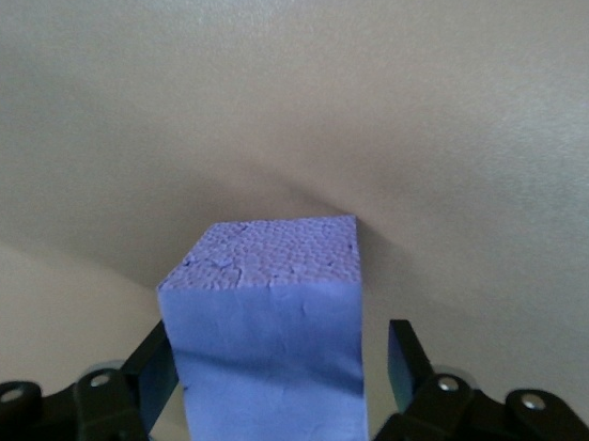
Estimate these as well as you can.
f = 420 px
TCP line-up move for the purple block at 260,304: 0.5 centimetres left and 3.2 centimetres up.
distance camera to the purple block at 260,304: 12.2 centimetres.
